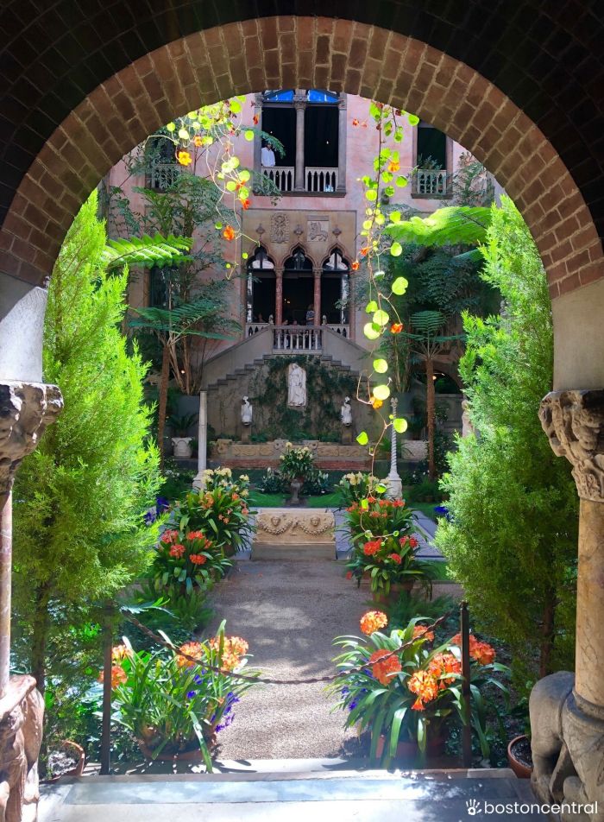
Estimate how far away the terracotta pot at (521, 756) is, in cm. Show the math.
Endpoints: (517, 736), (521, 778)
Real size ~ 21.9 cm
Size in the image = sqrt((521 - 517)**2 + (778 - 736)**2) = 42 px
Focal length ~ 600 px
Distance from the camera = focal length * real size / size in the image = 600 * 21.9 / 42 = 312.9 cm
